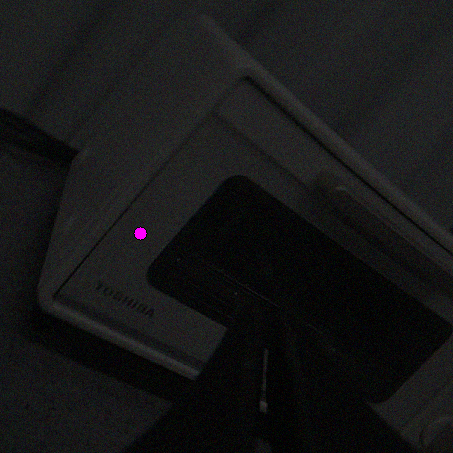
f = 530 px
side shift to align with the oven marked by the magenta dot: Left 71mm
